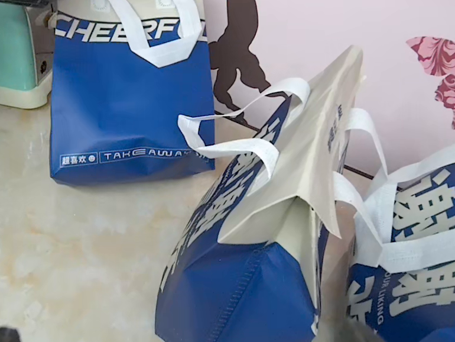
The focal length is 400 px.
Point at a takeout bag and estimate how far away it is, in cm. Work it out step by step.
Pixel: (130, 41)
Endpoints: (53, 69), (209, 68)
Size in pixels = √((209 - 53)² + (69 - 68)²) = 156 px
Actual size ≈ 19.5 cm
Depth = focal length × actual size / size in pixels = 400 × 19.5 / 156 = 50.0 cm
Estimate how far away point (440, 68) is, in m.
0.56
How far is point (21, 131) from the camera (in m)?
0.61
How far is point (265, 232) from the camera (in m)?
0.28
